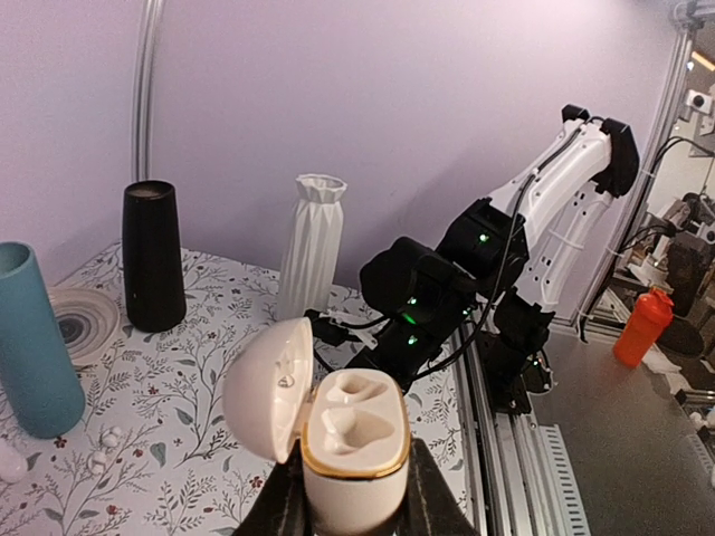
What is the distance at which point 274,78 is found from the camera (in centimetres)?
63.1

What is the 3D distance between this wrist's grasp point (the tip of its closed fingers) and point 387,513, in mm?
29

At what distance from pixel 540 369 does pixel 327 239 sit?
0.43 metres

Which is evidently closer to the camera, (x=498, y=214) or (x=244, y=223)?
(x=498, y=214)

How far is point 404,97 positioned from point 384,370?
467 millimetres

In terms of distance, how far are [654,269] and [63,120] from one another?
5.476 feet

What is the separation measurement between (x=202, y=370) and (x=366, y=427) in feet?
1.54

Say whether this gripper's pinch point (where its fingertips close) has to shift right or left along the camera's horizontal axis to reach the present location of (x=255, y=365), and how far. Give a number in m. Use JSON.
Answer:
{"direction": "left", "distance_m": 0.021}

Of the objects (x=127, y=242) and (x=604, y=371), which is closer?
(x=127, y=242)

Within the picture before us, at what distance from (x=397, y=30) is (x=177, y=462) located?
708 mm

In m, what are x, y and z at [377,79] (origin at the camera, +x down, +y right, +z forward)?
(-0.319, 0.040, 0.613)

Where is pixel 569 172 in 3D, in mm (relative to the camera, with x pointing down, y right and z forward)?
(-99, 237, 366)

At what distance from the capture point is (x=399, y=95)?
62.1cm

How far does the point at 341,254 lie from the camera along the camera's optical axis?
768 millimetres

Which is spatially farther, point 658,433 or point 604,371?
point 604,371

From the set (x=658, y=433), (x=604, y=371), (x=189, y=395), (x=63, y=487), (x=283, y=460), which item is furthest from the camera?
(x=604, y=371)

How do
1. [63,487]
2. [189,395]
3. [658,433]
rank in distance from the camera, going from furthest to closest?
[658,433], [189,395], [63,487]

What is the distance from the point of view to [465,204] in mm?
690

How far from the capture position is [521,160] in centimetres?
63.8

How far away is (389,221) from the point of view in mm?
727

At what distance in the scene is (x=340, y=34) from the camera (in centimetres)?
58.3

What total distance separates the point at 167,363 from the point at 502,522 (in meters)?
0.47

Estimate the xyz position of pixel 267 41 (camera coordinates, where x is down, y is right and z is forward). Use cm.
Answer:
(-40.2, -15.7, 60.2)

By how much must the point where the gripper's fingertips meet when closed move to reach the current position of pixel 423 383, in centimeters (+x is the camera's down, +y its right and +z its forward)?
(12.9, 10.4, 45.1)

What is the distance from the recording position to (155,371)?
45.3 cm

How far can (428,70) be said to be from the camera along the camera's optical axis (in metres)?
0.59

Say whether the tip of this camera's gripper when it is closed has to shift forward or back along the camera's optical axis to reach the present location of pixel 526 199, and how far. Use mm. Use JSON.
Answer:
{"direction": "forward", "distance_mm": 265}
